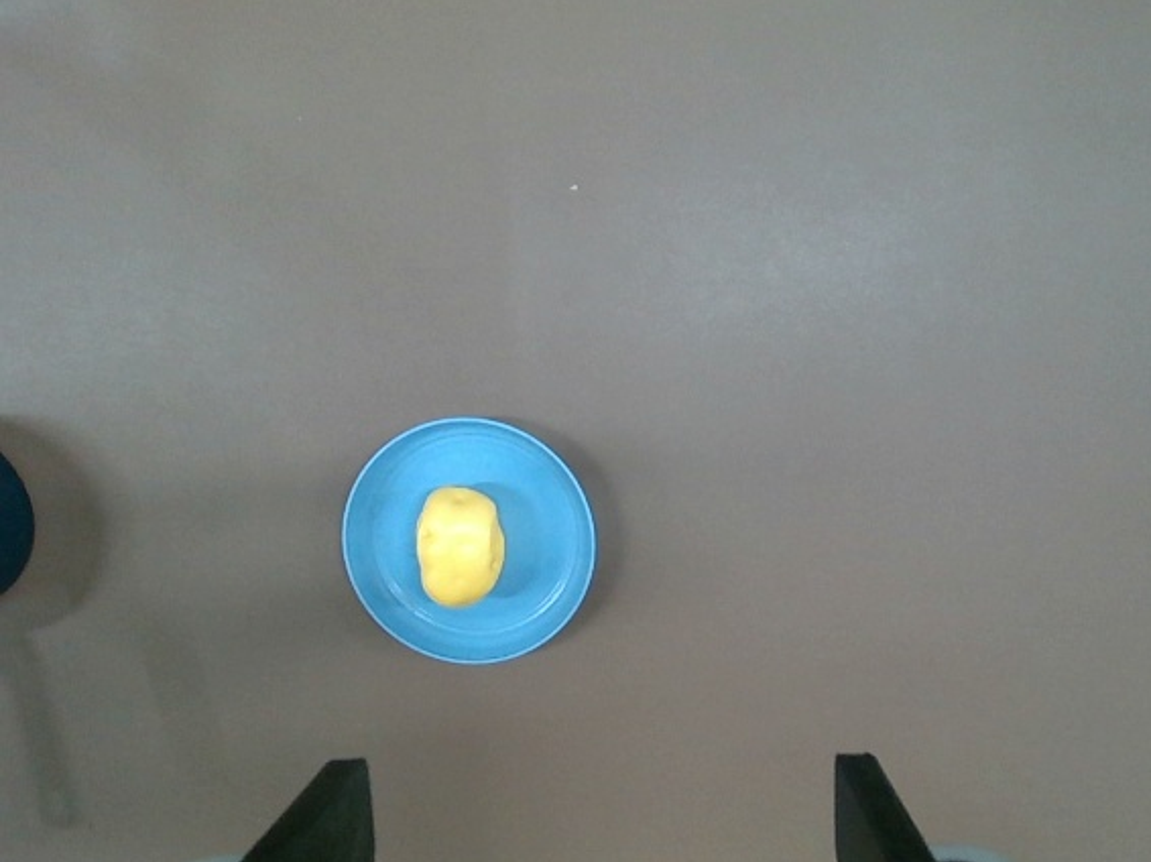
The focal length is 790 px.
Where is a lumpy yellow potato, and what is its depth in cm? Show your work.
Pixel: (458, 531)
Endpoints: (461, 488), (461, 606)
Size in the image = 606 - 488 = 118 px
Real size ~ 9.0 cm
Depth = focal length * real size / size in the image = 790 * 9.0 / 118 = 60.3 cm
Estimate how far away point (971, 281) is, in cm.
60.1
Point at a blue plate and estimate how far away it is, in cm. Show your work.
Pixel: (480, 454)
Endpoints: (342, 540), (594, 540)
Size in the image = 594 - 342 = 252 px
Real size ~ 19.9 cm
Depth = focal length * real size / size in the image = 790 * 19.9 / 252 = 62.4 cm
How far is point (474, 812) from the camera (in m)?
0.682
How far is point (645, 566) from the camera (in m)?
0.642
